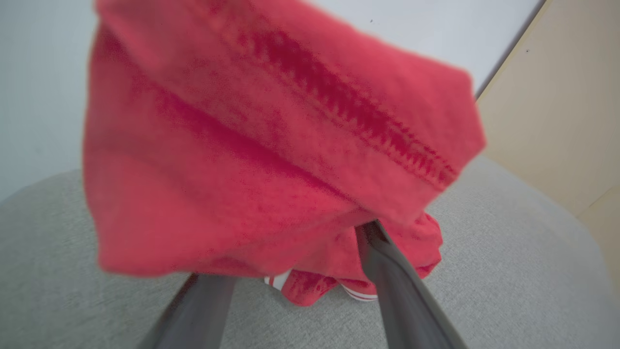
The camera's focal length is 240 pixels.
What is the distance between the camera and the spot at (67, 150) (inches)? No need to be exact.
Approx. 12 inches.
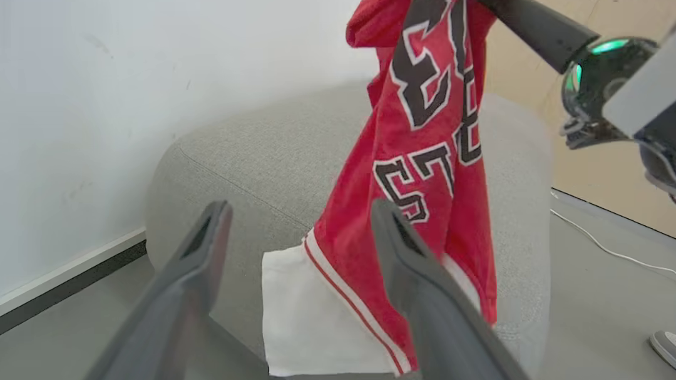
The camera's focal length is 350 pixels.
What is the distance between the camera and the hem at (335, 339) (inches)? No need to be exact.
Approx. 13 inches.
